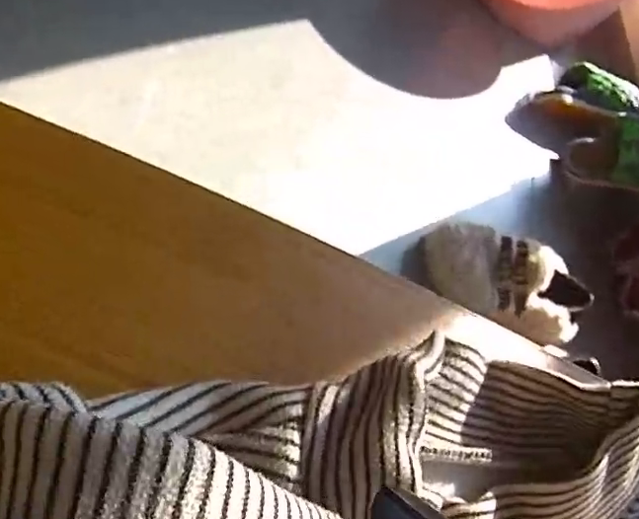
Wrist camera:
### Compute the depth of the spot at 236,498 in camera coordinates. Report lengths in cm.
11.5 cm.

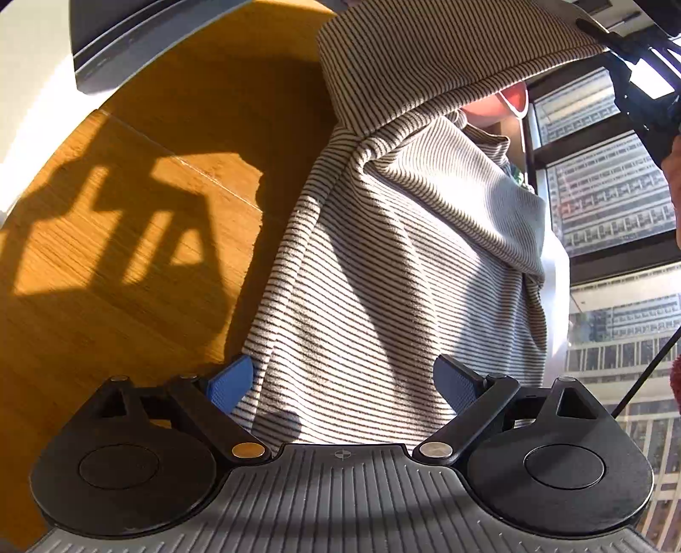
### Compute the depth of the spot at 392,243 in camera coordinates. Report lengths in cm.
18.4 cm.

